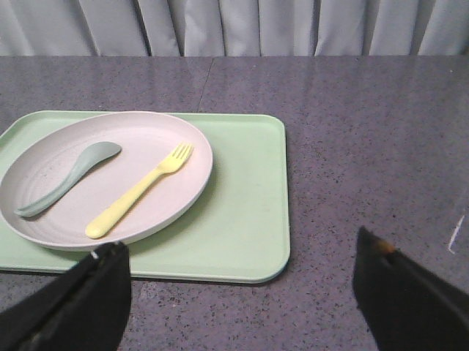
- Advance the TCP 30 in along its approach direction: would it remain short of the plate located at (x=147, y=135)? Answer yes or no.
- no
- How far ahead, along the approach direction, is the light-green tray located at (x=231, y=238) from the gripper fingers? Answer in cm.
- 20.6 cm in the pointing direction.
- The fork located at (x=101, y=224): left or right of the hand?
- Left!
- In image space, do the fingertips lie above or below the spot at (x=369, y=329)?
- In the picture, the fingertips are above the spot at (x=369, y=329).
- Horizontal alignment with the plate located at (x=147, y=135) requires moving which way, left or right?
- The answer is left.
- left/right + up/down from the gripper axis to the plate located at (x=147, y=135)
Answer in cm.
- The alignment correction needed for the plate located at (x=147, y=135) in the gripper frame is 11.8 cm to the left and 5.8 cm down.
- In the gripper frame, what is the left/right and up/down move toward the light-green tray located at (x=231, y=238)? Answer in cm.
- Move 0.5 cm to the left and 11.7 cm down.
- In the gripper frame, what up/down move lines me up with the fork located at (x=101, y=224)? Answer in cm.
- The TCP, moving up or down in the gripper's frame to center on the fork located at (x=101, y=224), needs to go 10.9 cm down.
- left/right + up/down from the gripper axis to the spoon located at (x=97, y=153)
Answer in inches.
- In the gripper's frame, pointing the fingers straight at the spoon located at (x=97, y=153) calls for a shift of 6.6 in to the left and 2.6 in down.
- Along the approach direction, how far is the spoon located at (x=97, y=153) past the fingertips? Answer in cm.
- That'd be 31.8 cm.
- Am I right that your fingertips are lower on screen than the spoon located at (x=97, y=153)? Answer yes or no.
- Yes.
